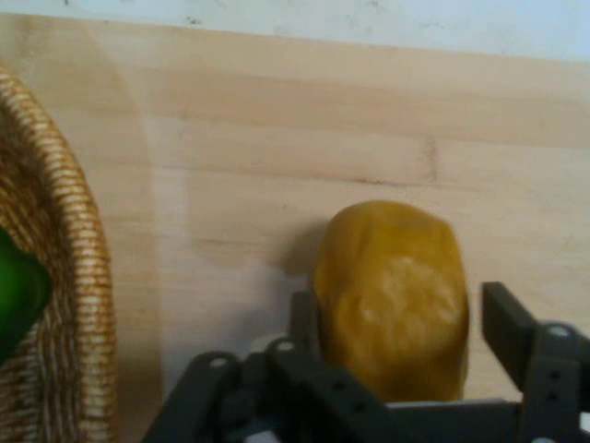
distance from camera to point (365,365), in centimetres?
15.7 cm
is point (424,161) more distant from the lens than point (355,326)
Yes
Camera distance of point (280,217), in centimetres?
24.8 cm
Compute the depth of point (43,59) in camera coordinates. Answer in centimetres.
25.6 cm
how far away is point (115,155) from the camera in this shot
Answer in centimetres.
24.8 cm
